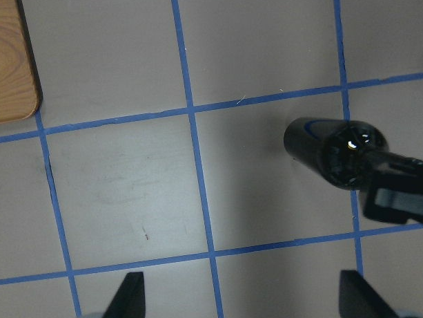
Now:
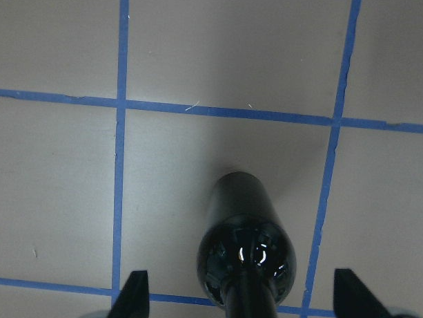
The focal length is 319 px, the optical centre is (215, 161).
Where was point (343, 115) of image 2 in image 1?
[348, 81]
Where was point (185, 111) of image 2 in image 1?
[237, 104]
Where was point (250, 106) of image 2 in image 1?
[281, 90]
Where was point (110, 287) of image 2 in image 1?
[207, 250]
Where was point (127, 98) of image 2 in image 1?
[194, 105]
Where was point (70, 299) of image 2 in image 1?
[177, 268]
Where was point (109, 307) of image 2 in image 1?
[209, 268]
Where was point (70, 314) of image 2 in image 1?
[180, 281]
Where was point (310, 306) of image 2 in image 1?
[360, 229]
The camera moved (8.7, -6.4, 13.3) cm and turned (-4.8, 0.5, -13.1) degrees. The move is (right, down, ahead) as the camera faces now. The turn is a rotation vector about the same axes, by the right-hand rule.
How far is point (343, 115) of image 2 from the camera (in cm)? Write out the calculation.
Match in image 1: (348, 81)
Lens distortion: small
With the camera's turn undone = (348, 81) rotated by (4.8, -0.5, 13.1) degrees = (365, 85)
Shift in y = 85 - 115 = -30 px
Pixels from centre = 85 - 161 = -76 px
Depth = (focal length * move down - pixels from centre * move ahead) / shift = (319 * (-6.4) - (-76) * 13.3) / (-30) = (-2041.6 - (-1010.8)) / (-30) = -1030.8 / (-30) = 34.4 cm
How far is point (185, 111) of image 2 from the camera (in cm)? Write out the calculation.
Match in image 1: (237, 104)
Lens distortion: small
With the camera's turn undone = (237, 104) rotated by (4.8, -0.5, 13.1) degrees = (250, 83)
Shift in x = 250 - 185 = 65 px
Pixels from centre = 250 - 215 = 35 px
Depth = (focal length * move right - pixels from centre * move ahead) / shift = (319 * 8.7 - 35 * 13.3) / 65 = (2775.3 - 465.5) / 65 = 2309.8 / 65 = 35.5 cm
